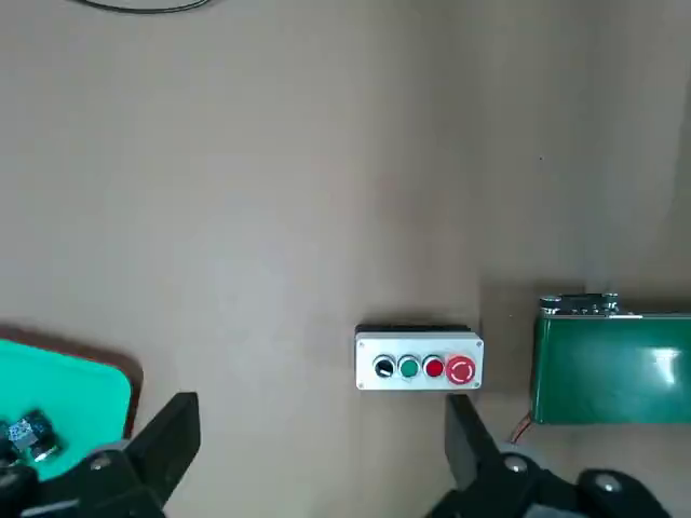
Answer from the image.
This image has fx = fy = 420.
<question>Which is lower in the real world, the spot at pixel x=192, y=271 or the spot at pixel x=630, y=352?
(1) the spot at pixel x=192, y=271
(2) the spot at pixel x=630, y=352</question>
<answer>(1)</answer>
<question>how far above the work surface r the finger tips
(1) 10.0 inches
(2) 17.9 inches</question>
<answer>(2)</answer>
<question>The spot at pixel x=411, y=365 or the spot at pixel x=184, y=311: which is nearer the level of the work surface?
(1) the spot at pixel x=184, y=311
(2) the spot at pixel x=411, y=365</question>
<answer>(1)</answer>
